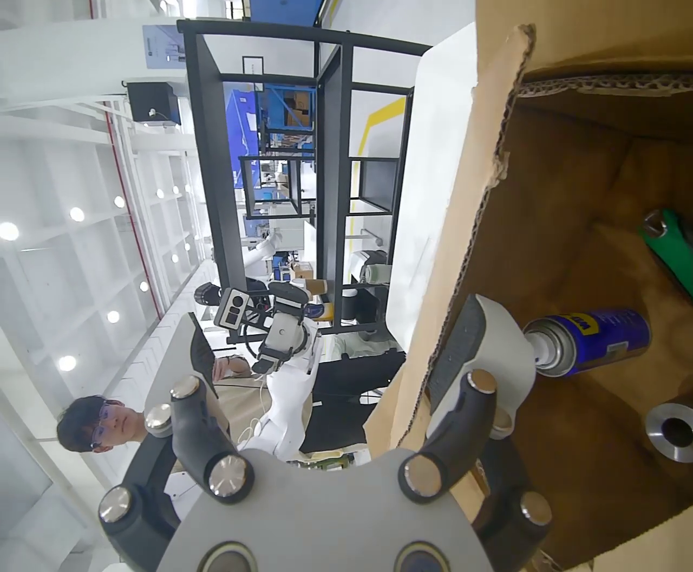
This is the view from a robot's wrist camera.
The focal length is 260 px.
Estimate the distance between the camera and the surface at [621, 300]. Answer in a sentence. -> The z-distance from the camera to the surface at [621, 300] is 209 mm.
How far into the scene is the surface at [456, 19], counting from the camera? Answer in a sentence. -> The camera is separated from the surface at [456, 19] by 1153 mm.
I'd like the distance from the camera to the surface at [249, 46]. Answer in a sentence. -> The picture puts the surface at [249, 46] at a depth of 3536 mm.
